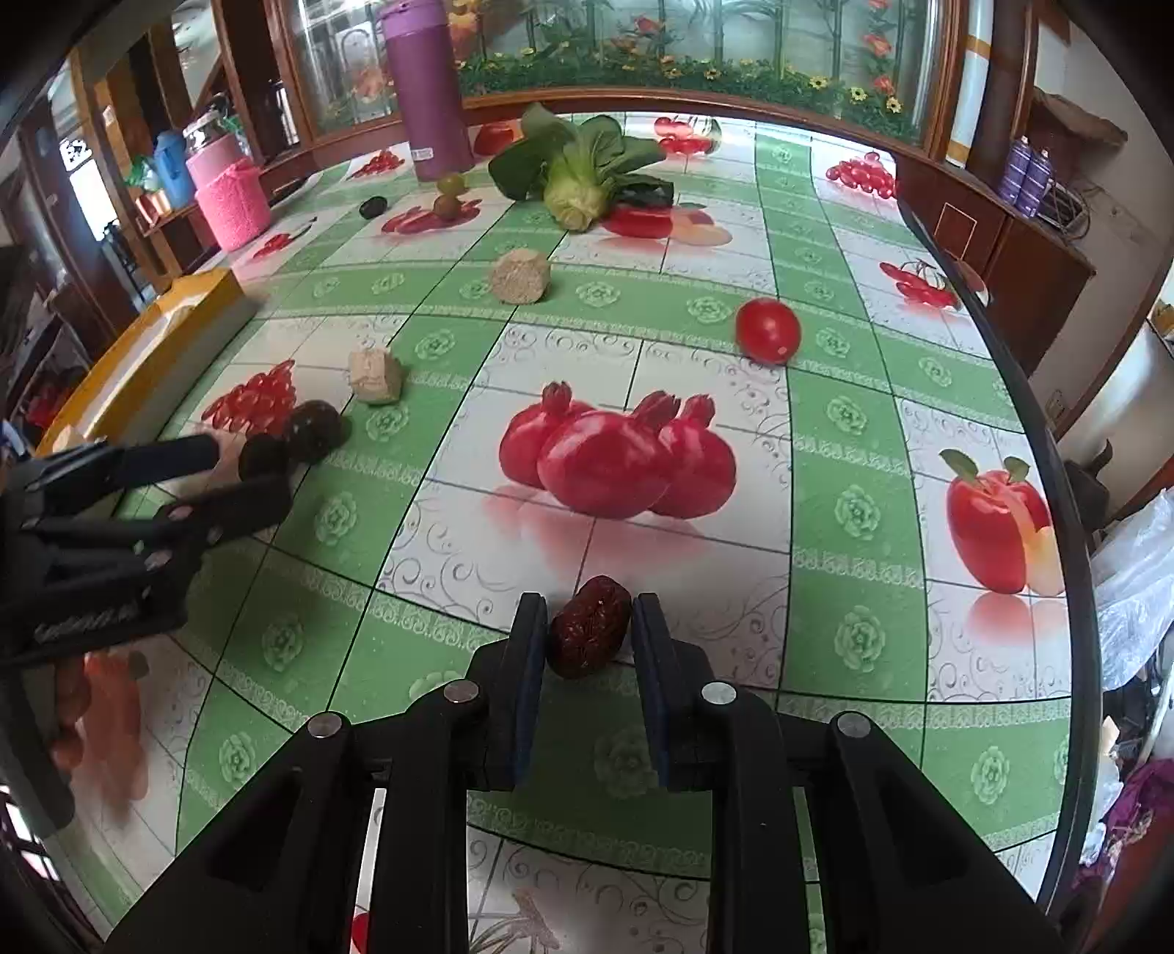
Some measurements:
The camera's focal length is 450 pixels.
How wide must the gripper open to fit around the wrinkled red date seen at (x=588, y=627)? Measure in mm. approx. 19 millimetres
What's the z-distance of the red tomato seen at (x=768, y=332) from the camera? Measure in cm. approx. 17.1 centimetres
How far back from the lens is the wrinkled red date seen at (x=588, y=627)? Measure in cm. approx. 11.7 centimetres
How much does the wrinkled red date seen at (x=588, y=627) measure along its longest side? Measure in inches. approx. 1.2 inches
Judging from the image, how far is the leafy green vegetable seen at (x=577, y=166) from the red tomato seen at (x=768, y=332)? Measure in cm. approx. 18.5 centimetres
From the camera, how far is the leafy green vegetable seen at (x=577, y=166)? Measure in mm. approx. 245 millimetres
